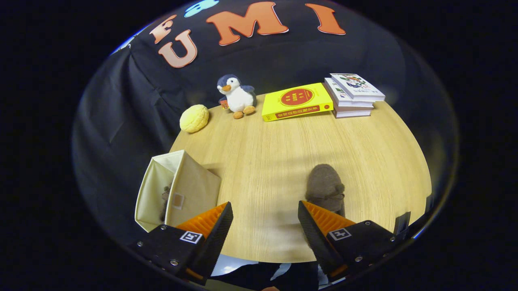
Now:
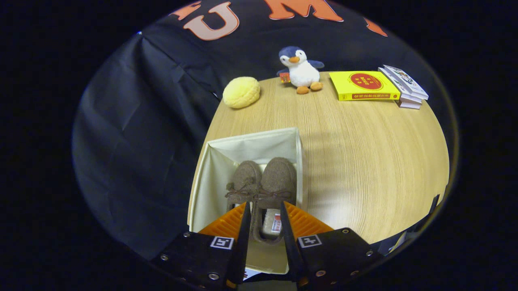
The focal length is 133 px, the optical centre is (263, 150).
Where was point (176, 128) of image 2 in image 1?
[151, 146]
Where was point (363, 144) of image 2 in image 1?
[273, 161]
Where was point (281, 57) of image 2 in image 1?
[217, 87]
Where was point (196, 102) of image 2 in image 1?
[168, 124]
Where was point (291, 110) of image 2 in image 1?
[224, 134]
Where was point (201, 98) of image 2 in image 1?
[173, 120]
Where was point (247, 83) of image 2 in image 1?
[195, 111]
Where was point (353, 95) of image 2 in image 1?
[276, 115]
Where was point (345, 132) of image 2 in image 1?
[259, 152]
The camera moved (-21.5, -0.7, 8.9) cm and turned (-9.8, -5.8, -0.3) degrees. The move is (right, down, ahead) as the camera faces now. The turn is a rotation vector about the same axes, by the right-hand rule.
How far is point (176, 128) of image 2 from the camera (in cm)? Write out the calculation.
Match in image 1: (151, 146)
Lens distortion: too large to triangulate
Depth ≈ 75.7 cm
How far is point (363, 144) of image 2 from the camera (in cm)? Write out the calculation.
Match in image 1: (273, 161)
Lens distortion: too large to triangulate
Depth ≈ 30.1 cm
